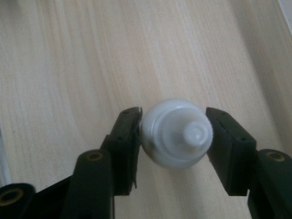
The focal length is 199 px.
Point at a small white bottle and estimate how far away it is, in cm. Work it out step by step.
Position in the image: (177, 133)
Endpoints: (150, 155), (202, 111)
Size in the image = √((202 - 150)² + (155 - 111)²) = 68 px
Real size ≈ 2.9 cm
Depth = focal length × real size / size in the image = 199 × 2.9 / 68 = 8.5 cm
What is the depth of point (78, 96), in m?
0.134
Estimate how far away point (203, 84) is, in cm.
13.6
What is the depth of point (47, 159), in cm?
12.9
